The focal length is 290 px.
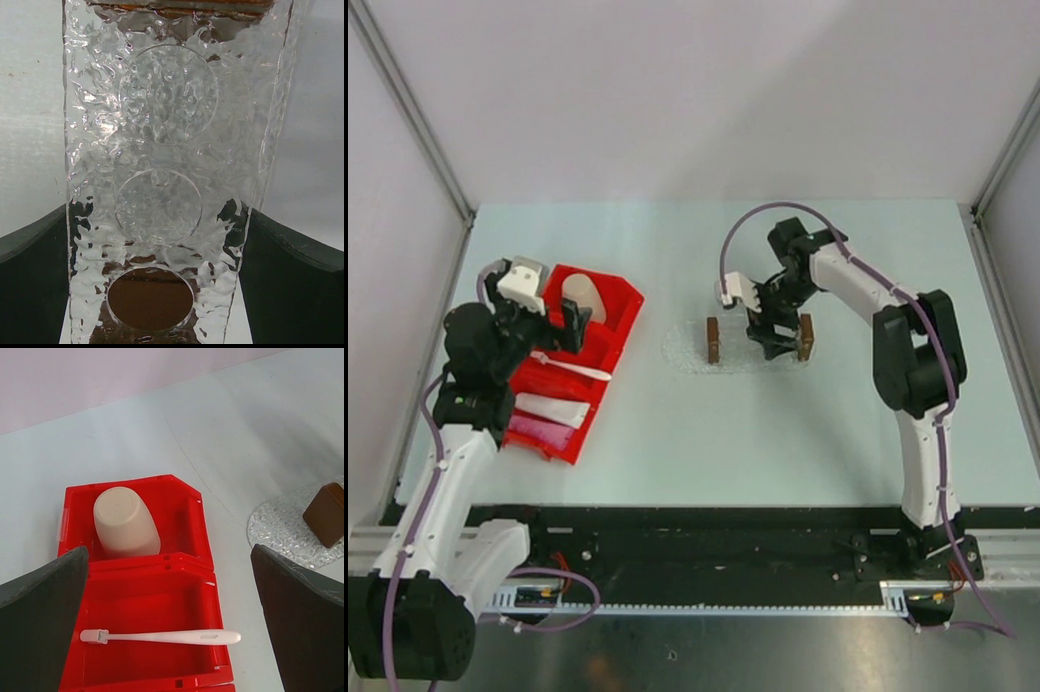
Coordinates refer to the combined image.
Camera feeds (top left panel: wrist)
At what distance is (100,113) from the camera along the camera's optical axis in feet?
0.313

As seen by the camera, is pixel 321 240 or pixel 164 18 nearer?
pixel 164 18

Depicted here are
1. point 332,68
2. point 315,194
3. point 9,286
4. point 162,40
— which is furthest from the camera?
point 315,194

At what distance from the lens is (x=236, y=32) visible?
9.3 cm

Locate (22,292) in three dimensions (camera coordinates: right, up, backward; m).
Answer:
(-0.042, -0.034, -0.078)

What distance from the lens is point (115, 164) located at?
10.0 centimetres

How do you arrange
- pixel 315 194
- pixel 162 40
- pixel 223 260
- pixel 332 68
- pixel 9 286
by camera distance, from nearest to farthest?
pixel 9 286 < pixel 162 40 < pixel 223 260 < pixel 332 68 < pixel 315 194

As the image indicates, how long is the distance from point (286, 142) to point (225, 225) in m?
0.096

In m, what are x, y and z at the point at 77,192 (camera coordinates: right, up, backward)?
(-0.035, -0.007, -0.103)

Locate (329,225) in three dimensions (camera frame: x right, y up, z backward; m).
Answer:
(0.109, -0.037, -0.200)

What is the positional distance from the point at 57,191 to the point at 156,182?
11.4 centimetres

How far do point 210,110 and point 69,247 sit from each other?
0.249ft

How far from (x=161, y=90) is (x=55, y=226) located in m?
0.063

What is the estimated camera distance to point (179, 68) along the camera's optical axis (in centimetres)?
9.3

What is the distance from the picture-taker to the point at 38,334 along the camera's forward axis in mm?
90

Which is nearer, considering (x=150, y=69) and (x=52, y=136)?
(x=150, y=69)

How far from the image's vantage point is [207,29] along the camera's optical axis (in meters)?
0.091

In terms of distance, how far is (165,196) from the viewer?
10.4cm

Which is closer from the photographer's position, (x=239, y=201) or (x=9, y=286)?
(x=9, y=286)

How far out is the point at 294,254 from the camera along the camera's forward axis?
0.079m

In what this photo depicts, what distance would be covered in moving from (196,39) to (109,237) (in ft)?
0.249

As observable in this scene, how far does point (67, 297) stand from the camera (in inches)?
4.57

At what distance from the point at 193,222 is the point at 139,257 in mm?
24
